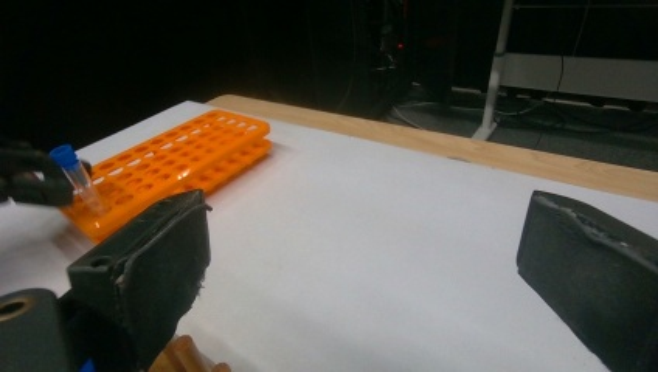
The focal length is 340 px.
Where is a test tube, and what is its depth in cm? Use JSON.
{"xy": [62, 154], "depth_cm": 28.1}
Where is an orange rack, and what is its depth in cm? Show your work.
Location: (202, 152)
Edge pixels: (68, 218), (268, 124)
Size in the image = √((268 - 68)² + (218 - 124)²) = 221 px
Physical size ≈ 24.1 cm
Depth = focal length · physical size / size in the image = 340 · 24.1 / 221 = 37.1 cm
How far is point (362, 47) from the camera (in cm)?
160.0
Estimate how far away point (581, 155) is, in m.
1.492
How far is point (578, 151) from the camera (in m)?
1.522
